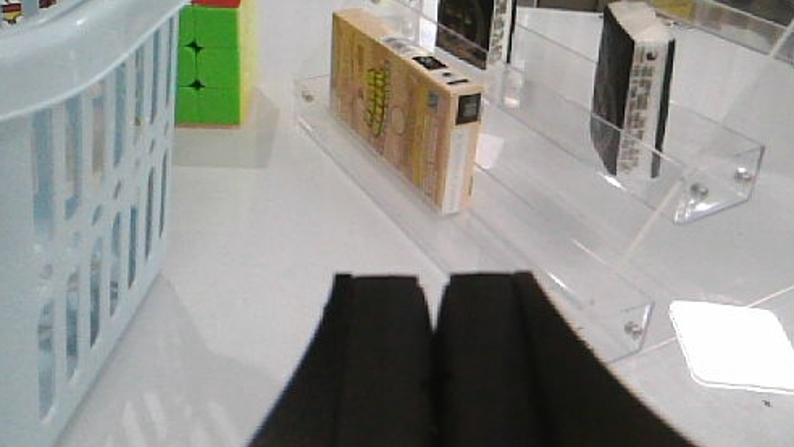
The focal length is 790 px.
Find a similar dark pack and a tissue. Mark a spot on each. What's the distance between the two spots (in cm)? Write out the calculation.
Similar dark pack: pixel (476, 2), depth ≈ 49.9 cm
Tissue: pixel (633, 89), depth ≈ 37.4 cm
Gap in the image plane ≈ 8.8 cm
Depth gap = 49.9 - 37.4 = 12.5 cm
Straight-line distance = sqrt(gap in the image plane^2 + depth gap^2) = sqrt(8.8^2 + 12.5^2) = 15.3 cm
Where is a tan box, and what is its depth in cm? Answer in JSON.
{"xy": [405, 108], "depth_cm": 49.1}
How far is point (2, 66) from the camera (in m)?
0.196
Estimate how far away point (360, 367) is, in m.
0.090
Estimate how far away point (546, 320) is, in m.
0.098
